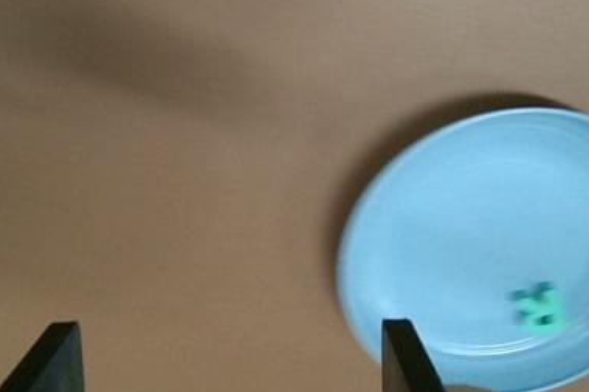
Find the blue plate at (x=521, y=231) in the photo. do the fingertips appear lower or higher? The fingertips are lower in the photo.
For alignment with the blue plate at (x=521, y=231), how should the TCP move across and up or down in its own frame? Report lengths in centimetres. It's 16 centimetres to the right and 3 centimetres down.
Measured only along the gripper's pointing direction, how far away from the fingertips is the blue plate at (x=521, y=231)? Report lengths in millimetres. I'd say 193 millimetres.
